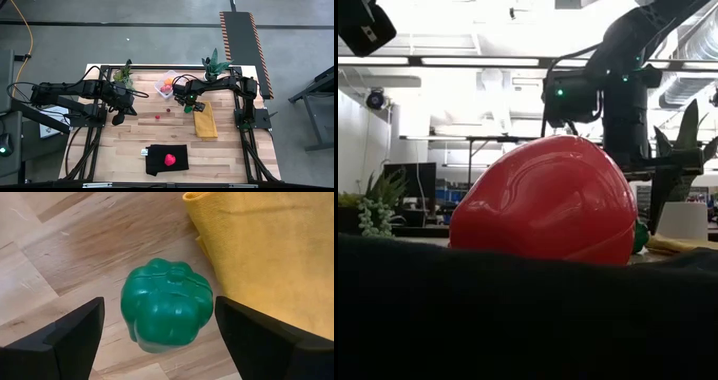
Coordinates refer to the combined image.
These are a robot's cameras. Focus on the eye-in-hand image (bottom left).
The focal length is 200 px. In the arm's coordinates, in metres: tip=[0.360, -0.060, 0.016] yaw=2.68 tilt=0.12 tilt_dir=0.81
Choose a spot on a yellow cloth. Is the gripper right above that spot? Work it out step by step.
Yellow cloth: at (274, 233)
Spot straight below the gripper: (162, 304)
Error right in the image ≈ 0.056 m
Error up in the image ≈ 0.038 m
Image right, in the arm's axes = (cos(yaw), sin(yaw)) = (cos(2.68), sin(2.68)) = (-0.895, 0.445)
Image up, in the arm's axes = (-sin(yaw), cos(yaw)) = (-0.445, -0.895)
Move = error right * image right + error up * image up = 0.056 * (-0.895, 0.445) + 0.038 * (-0.445, -0.895) = (-0.067, -0.009) m
Target = tip + move = (0.360, -0.060) + (-0.067, -0.009) = (0.293, -0.069) m
Length of the move = sqrt((-0.067)^2 + (-0.009)^2) = 0.068 m
Lined up (within 0.02 m)? 0.068 >= 0.02, so no
